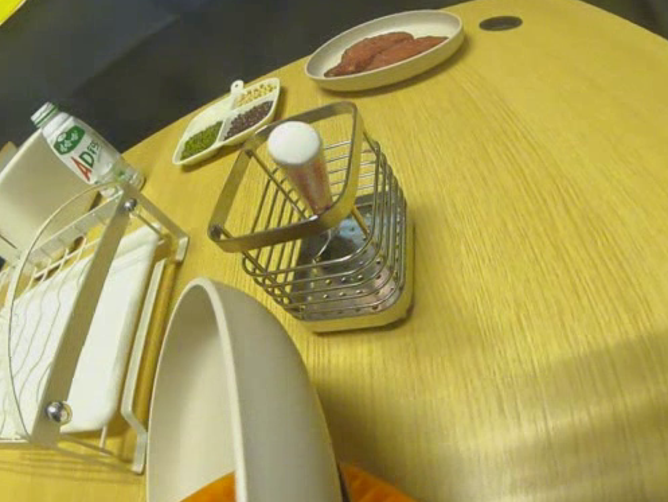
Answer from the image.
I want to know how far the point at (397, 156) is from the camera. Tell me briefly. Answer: Depth: 13.7 inches.
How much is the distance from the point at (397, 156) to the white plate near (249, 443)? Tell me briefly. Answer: Approximately 12.0 inches.
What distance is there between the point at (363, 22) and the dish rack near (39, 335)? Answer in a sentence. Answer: I'd say 29.3 inches.
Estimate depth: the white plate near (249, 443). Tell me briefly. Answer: 3.3 inches or so.
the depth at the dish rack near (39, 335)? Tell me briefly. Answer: Depth: 15.8 inches.
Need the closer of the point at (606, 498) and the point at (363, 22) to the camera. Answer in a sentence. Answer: The point at (606, 498) is closer to the camera.
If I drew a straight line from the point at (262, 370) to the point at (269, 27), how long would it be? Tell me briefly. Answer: Close to 29.9 inches.
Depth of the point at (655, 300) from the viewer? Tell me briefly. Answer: Close to 6.8 inches.
